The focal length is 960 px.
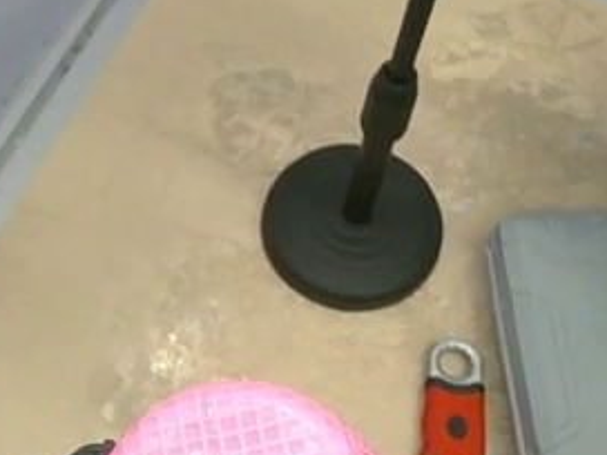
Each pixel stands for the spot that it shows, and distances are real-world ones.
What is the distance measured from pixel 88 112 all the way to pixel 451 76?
24.1cm

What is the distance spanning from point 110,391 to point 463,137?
27.9cm

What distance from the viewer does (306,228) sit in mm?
570

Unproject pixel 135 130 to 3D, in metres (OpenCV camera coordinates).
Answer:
(-0.105, -0.059, 0.613)

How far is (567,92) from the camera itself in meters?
0.659

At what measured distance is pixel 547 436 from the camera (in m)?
0.490

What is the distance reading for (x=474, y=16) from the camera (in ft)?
2.246

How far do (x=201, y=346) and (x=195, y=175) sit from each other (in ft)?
0.376

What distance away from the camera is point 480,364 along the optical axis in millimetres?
545

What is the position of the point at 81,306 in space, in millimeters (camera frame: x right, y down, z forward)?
(-127, 46, 551)

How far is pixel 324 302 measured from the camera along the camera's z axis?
563 mm

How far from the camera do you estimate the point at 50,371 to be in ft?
1.740

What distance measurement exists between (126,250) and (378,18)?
244 millimetres

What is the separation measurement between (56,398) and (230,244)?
0.136m

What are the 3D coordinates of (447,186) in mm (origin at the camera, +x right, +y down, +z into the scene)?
(92, -25, 614)

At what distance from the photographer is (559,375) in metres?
0.505

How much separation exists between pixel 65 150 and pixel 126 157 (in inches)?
1.46

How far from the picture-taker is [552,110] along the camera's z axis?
651 mm
